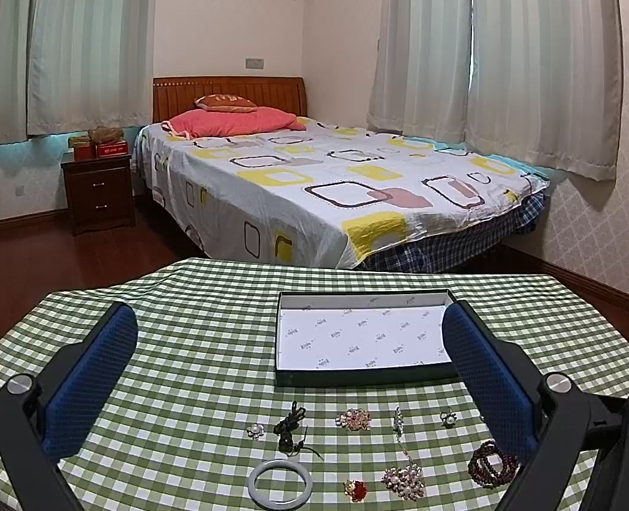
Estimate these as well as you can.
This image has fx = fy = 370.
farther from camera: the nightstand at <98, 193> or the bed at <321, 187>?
nightstand
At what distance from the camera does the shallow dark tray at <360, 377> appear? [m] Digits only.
0.502
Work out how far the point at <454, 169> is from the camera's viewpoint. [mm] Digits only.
1572
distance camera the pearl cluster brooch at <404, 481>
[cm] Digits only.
35.3
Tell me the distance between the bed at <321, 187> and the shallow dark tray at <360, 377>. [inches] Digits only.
30.2
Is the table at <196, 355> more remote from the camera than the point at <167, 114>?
No.
